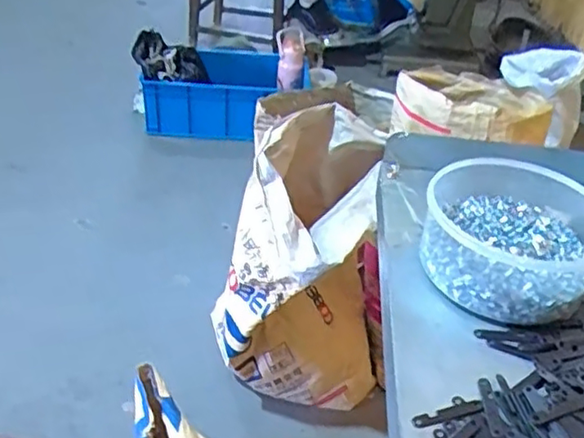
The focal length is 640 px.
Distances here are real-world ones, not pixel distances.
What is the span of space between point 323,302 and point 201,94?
1.142 metres

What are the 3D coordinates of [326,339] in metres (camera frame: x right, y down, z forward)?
(0.076, 0.267, 1.413)

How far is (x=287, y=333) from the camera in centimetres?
136.6

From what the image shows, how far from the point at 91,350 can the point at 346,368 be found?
72.5 centimetres

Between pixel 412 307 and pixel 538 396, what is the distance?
4.58 inches

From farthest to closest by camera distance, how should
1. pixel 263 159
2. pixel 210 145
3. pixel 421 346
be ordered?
pixel 210 145 > pixel 263 159 > pixel 421 346

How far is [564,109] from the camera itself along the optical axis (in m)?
2.108

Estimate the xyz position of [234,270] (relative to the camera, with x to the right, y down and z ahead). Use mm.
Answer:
(-109, 98, 1204)

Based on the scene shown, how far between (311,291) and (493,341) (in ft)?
2.962

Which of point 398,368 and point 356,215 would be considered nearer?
point 398,368

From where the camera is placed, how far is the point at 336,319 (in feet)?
4.689

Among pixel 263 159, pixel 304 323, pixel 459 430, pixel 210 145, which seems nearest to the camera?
pixel 459 430

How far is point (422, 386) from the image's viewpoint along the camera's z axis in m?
0.443

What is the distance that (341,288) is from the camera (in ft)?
4.709

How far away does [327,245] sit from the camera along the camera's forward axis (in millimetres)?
1097

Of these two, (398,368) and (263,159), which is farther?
(263,159)

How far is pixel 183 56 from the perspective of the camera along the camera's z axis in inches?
87.63

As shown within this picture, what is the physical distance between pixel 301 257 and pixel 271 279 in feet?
0.229

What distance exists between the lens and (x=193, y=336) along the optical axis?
165.3cm

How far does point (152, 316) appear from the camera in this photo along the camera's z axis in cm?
163.9

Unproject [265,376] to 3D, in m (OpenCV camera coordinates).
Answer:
(-0.055, 0.333, 1.355)

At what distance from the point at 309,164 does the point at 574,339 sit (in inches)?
32.27

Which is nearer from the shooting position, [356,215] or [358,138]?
[356,215]
